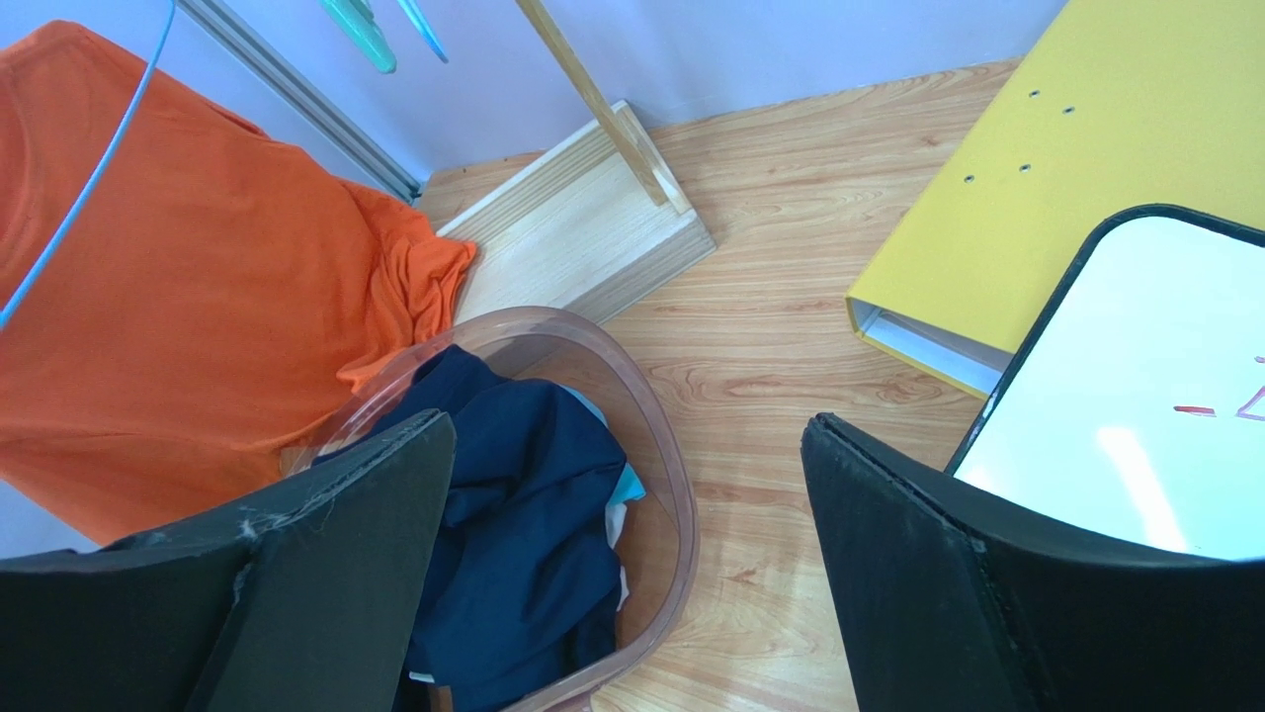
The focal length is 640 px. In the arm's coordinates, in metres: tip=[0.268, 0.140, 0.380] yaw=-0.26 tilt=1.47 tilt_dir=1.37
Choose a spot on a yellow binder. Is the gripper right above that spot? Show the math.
Yellow binder: at (1122, 122)
Spot straight below the gripper: (877, 643)
Gap right in the image ≈ 0.226 m
Gap up in the image ≈ 0.282 m
Image right, in the arm's axes = (cos(yaw), sin(yaw)) = (cos(-0.26), sin(-0.26)) = (0.966, -0.257)
Image up, in the arm's axes = (-sin(yaw), cos(yaw)) = (0.257, 0.966)
Move = gap right × image right + gap up × image up = 0.226 × (0.966, -0.257) + 0.282 × (0.257, 0.966) = (0.291, 0.214) m
New position = tip + move = (0.268, 0.140) + (0.291, 0.214) = (0.559, 0.354) m
Length of the move = √(0.291² + 0.214²) = 0.361 m
Lined up (within 0.02 m)? 0.361 ≥ 0.02, so no
